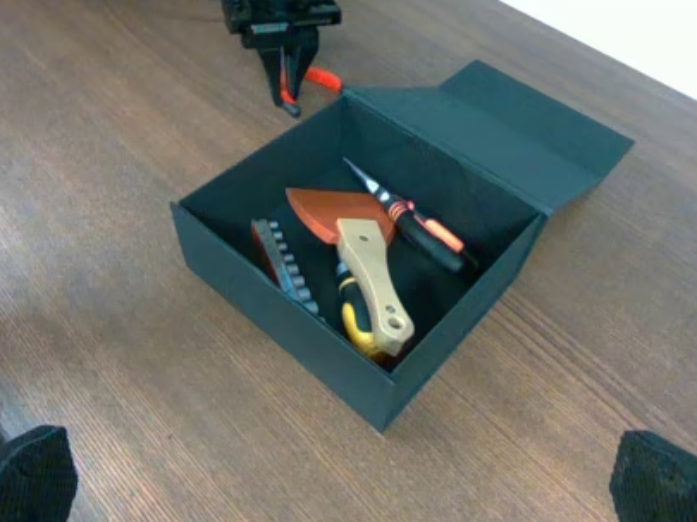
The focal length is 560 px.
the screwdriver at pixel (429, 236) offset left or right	Right 0.066 m
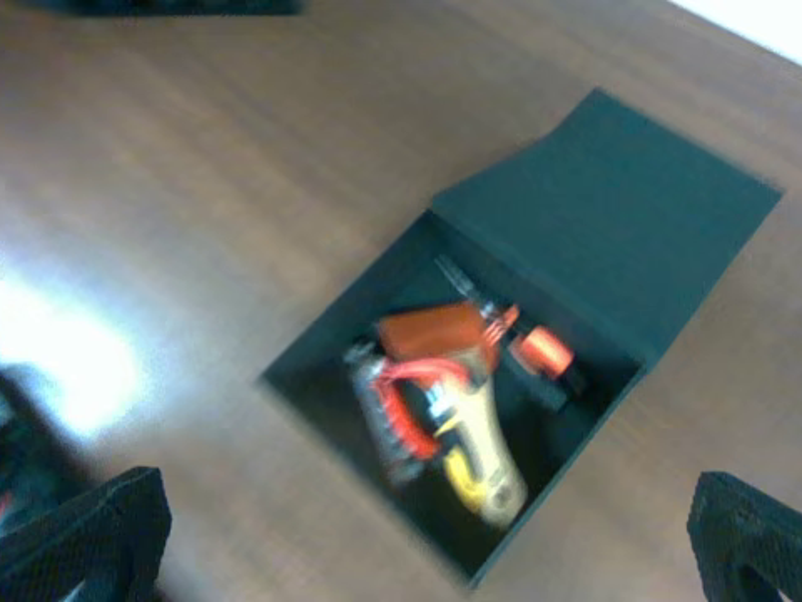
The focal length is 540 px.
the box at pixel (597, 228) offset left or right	Right 0.131 m
